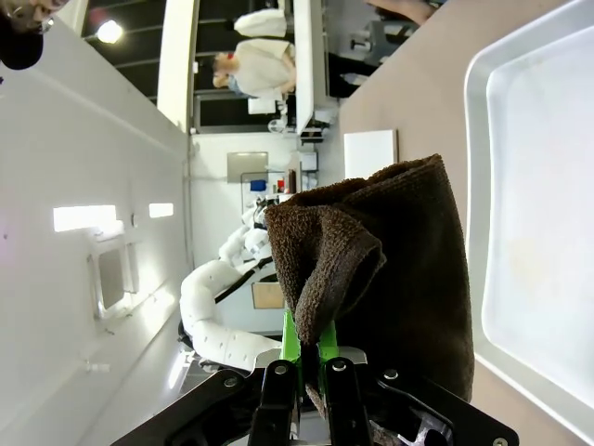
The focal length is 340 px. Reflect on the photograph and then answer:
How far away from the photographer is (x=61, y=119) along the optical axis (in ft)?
6.785

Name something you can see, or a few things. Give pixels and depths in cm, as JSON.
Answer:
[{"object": "cloth", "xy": [400, 259], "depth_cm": 12.8}]

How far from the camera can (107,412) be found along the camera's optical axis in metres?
2.346

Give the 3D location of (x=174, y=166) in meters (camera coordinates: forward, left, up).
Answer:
(5.240, 1.996, 1.025)

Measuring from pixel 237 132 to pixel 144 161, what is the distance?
214.4 centimetres

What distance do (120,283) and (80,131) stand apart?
5.072 feet

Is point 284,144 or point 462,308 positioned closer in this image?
point 462,308

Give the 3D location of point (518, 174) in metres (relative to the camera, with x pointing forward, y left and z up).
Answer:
(0.309, -0.239, 0.060)

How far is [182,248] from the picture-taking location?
5453 mm

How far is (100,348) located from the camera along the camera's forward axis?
250.7 centimetres

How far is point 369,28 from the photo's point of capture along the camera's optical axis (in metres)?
1.966

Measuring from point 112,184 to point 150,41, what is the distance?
11.871 ft

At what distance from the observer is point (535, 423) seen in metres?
0.256

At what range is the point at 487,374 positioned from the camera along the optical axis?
361mm

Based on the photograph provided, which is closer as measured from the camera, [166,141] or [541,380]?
[541,380]

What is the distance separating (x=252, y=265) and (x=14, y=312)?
1.621m

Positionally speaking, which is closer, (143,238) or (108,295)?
(108,295)

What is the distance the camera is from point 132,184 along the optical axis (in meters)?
3.557
